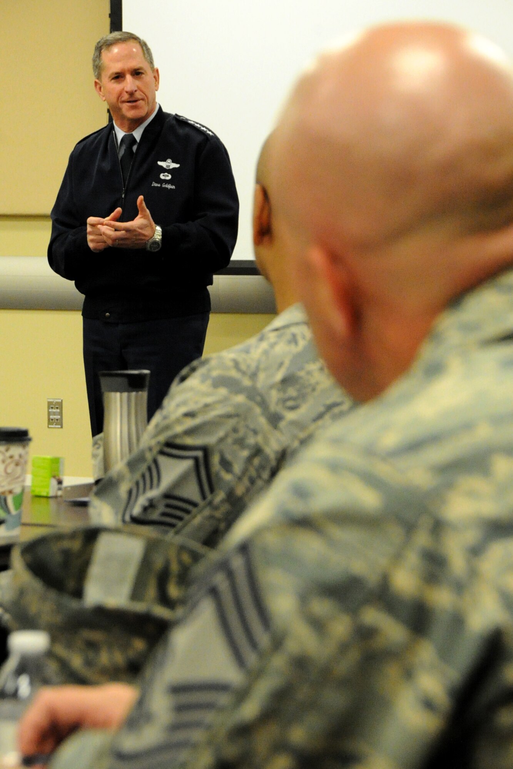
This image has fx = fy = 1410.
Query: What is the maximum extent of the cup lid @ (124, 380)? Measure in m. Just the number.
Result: 0.09
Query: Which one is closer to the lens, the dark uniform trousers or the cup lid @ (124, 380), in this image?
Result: cup lid
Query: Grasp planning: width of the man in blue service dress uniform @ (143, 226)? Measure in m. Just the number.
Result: 0.52
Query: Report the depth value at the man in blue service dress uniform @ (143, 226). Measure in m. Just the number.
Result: 3.74
